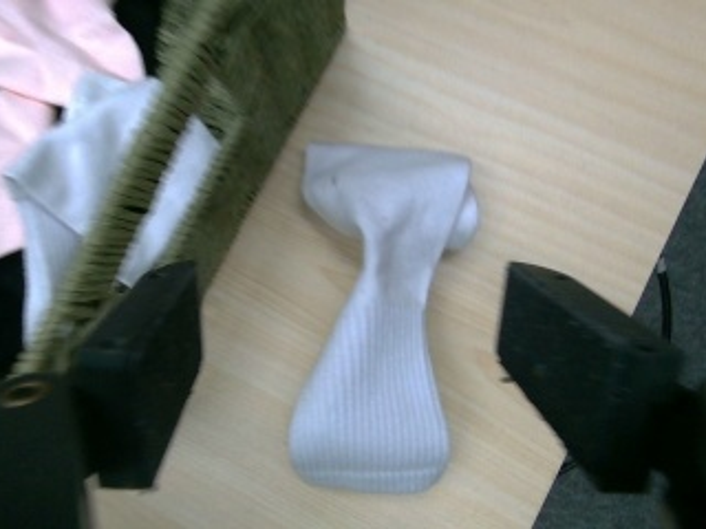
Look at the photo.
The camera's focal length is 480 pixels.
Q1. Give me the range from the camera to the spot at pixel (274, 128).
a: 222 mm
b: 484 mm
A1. a

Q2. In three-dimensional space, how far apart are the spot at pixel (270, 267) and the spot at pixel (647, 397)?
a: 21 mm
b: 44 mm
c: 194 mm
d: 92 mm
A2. c

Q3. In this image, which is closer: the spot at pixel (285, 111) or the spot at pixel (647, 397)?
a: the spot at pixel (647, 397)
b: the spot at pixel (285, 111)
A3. a

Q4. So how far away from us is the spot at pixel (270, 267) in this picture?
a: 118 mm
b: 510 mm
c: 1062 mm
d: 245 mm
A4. d

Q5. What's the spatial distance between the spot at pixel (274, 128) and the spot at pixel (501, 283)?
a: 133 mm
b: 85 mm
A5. a

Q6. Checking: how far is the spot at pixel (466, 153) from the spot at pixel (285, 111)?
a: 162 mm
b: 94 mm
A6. b

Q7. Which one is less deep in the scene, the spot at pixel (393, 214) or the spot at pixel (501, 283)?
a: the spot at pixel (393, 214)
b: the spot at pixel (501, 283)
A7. a

